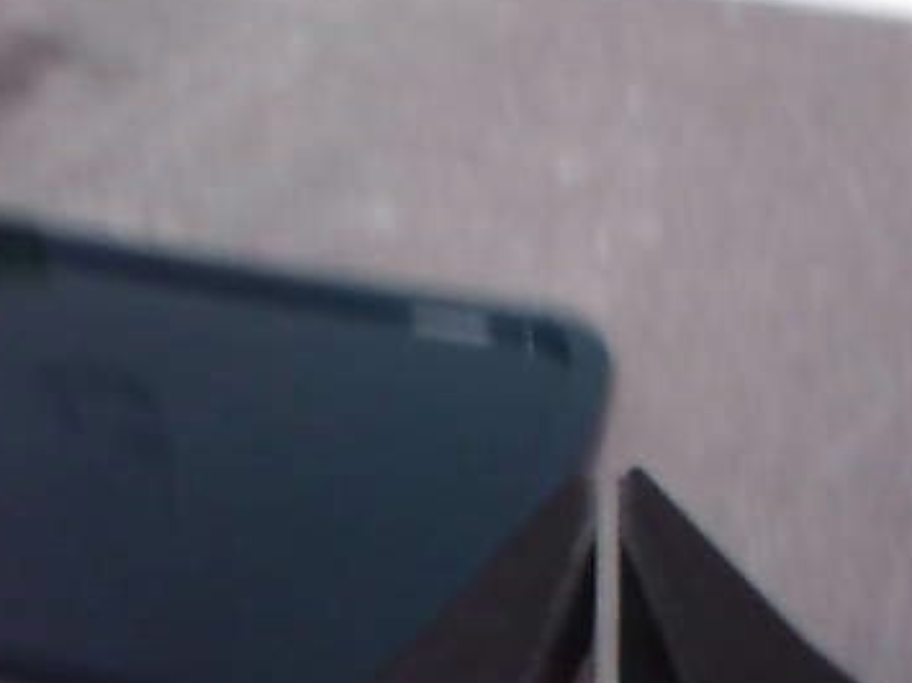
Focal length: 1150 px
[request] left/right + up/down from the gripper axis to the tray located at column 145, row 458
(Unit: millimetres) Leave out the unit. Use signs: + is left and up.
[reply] +122, -98
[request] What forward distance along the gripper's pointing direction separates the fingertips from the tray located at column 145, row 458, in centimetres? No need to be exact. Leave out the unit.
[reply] 16
